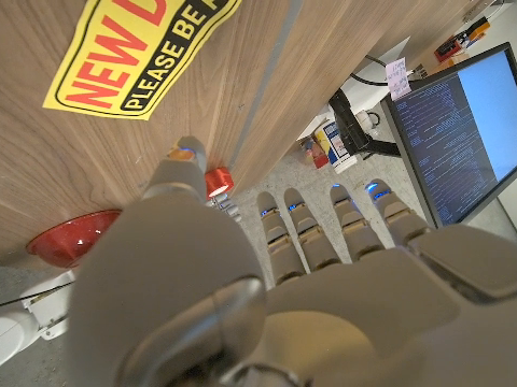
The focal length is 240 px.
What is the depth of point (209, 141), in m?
0.453
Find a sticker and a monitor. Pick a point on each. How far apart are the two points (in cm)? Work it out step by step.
Sticker: pixel (141, 38), depth ≈ 20.6 cm
Monitor: pixel (461, 122), depth ≈ 67.9 cm
Gap across the image ≈ 63.7 cm
Depth gap = 67.9 - 20.6 = 47.3 cm
Straight-line distance = √(gap across the image² + depth gap²) = √(63.7² + 47.3²) = 79.3 cm
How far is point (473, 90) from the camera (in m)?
0.712
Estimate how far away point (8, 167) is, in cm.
25.0
